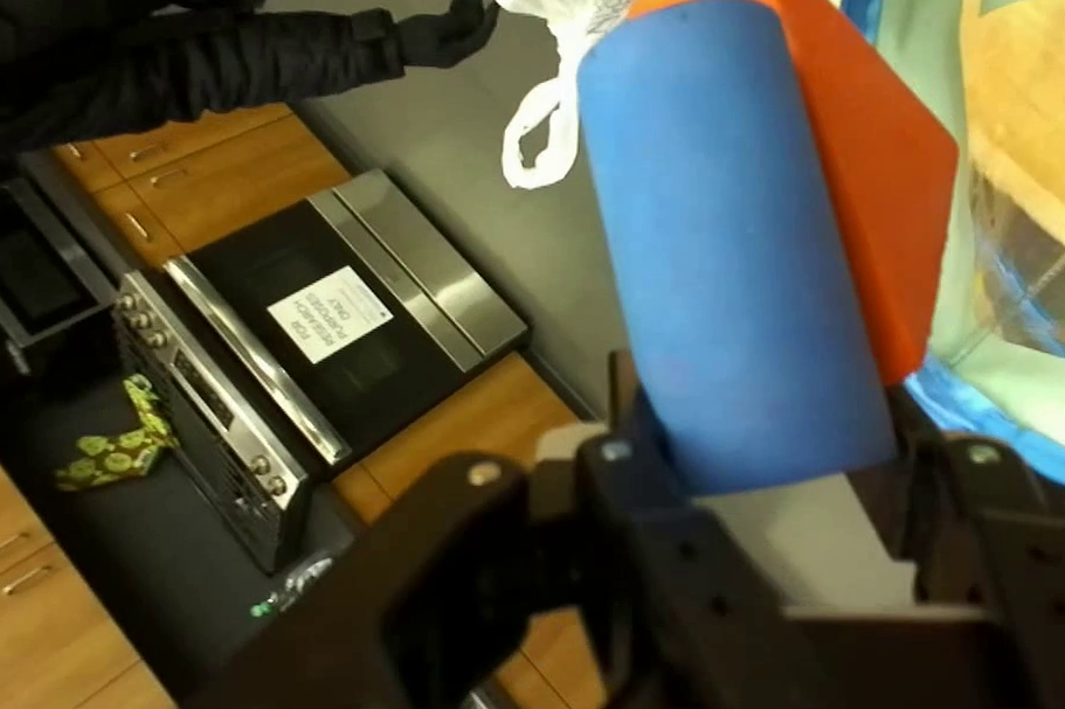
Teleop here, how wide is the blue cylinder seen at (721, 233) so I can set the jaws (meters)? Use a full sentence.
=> The blue cylinder seen at (721, 233) is roughly 0.036 m across.
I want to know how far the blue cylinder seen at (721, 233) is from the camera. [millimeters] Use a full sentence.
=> In camera coordinates, the blue cylinder seen at (721, 233) has a depth of 132 mm.
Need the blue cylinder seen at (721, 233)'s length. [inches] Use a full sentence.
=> The real-world length of the blue cylinder seen at (721, 233) comes to approximately 3.0 in.
